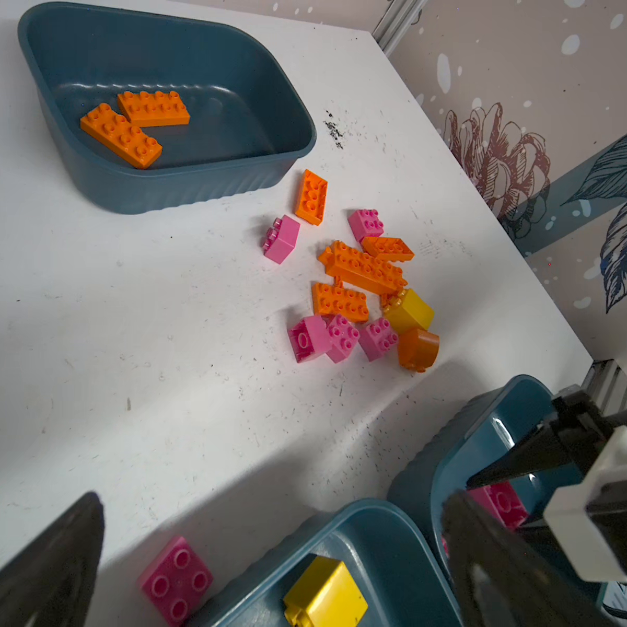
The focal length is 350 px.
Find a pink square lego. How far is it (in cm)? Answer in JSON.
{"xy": [175, 580], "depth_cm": 20.8}
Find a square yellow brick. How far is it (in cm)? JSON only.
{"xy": [325, 602], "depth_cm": 22.5}
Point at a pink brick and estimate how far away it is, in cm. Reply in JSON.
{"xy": [343, 332], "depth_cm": 34.3}
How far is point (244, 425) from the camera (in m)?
0.282
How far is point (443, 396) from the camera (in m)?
0.398
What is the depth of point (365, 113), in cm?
56.9
